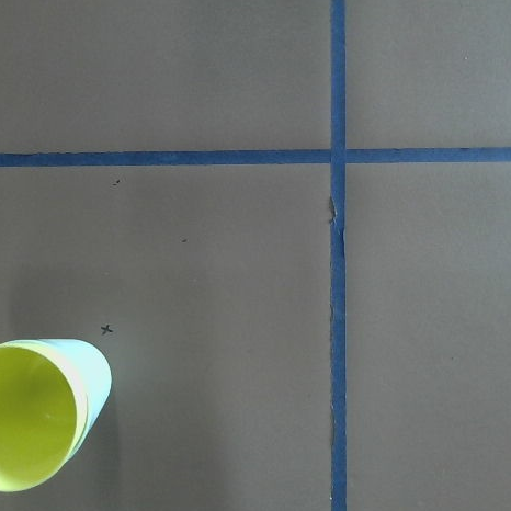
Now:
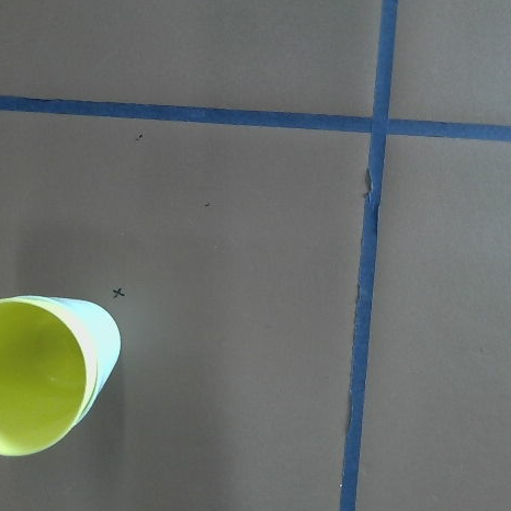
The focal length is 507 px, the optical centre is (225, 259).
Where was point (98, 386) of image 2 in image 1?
[89, 420]
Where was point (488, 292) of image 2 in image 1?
[453, 303]
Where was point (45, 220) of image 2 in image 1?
[33, 266]
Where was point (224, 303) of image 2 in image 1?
[206, 331]
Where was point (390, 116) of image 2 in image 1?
[347, 147]
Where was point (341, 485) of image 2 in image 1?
[331, 498]
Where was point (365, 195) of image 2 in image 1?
[330, 221]
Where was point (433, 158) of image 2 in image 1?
[390, 182]
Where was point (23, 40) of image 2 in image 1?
[3, 101]
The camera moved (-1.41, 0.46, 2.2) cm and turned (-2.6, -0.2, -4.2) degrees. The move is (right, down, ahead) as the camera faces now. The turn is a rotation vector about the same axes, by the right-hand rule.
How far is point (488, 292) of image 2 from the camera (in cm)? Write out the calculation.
Match in image 1: (453, 303)
Lens distortion: small
Without the rotation = (453, 303) rotated by (2.6, 0.2, 4.2) degrees = (451, 297)
Shift in x = 451 - 488 = -37 px
Pixels from centre = 451 - 225 = 226 px
Depth = (focal length * move right - pixels from centre * move ahead) / shift = (507 * (-1.41) - 226 * 2.2) / (-37) = (-714.87 - 497.2) / (-37) = -1212.07 / (-37) = 32.8 cm
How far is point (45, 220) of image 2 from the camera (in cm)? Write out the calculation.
Match in image 1: (33, 266)
Lens distortion: small
Without the rotation = (33, 266) rotated by (2.6, 0.2, 4.2) degrees = (36, 229)
Shift in x = 36 - 45 = -9 px, too small to triangulate
Estimated depth ~ 34.5 cm
